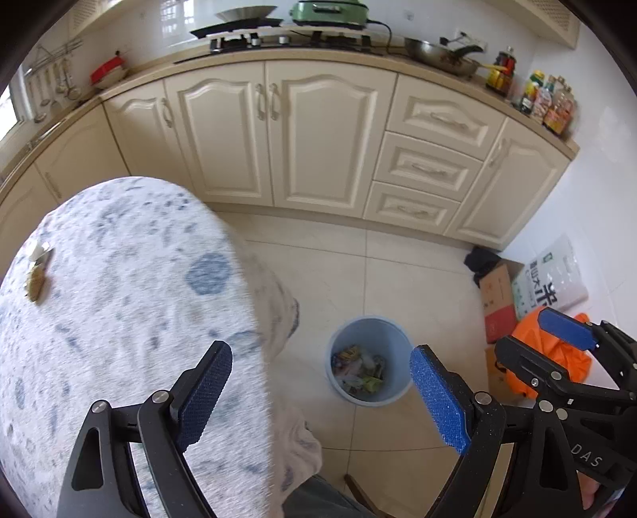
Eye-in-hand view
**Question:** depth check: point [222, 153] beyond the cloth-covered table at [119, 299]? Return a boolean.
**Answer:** true

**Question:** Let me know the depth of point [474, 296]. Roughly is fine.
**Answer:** 1.00 m

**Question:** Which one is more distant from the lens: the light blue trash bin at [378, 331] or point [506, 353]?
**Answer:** the light blue trash bin at [378, 331]

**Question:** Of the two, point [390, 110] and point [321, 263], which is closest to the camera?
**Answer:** point [390, 110]

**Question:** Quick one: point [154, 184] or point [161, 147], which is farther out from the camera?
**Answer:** point [161, 147]

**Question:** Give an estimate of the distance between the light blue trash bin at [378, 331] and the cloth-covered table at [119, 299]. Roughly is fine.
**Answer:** 0.65 m

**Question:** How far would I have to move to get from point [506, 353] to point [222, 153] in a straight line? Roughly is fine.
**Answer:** 1.03 m

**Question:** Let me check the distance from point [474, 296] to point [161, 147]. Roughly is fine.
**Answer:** 1.57 m

